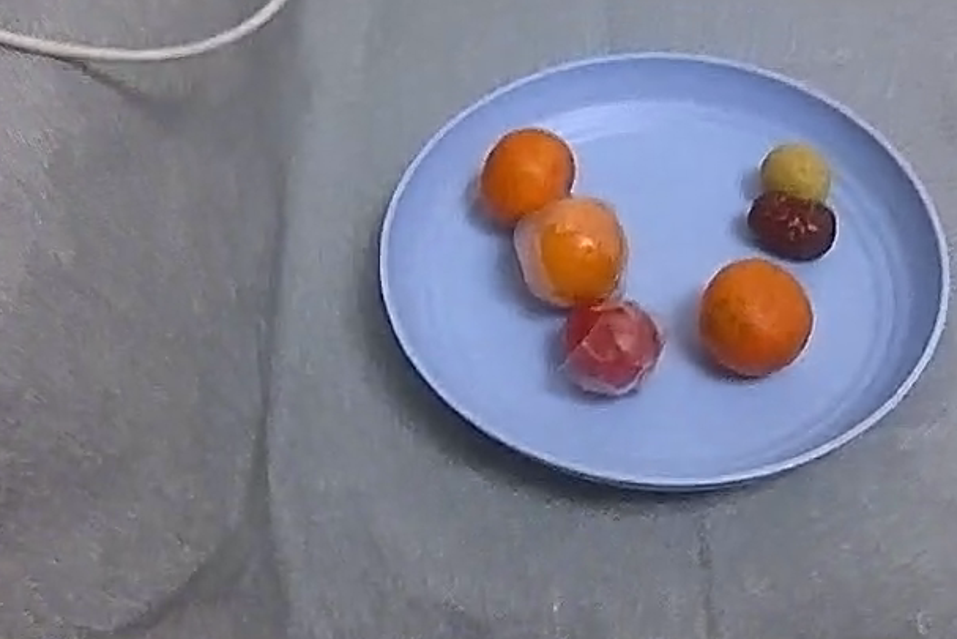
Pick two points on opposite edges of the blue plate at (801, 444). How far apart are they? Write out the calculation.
Physical span: about 19.8 cm
Edges: (379, 273), (949, 273)
Span in the image = 949 - 379 = 570 px
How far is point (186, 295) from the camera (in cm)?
34.0
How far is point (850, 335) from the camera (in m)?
0.387
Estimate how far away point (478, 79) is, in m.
0.496
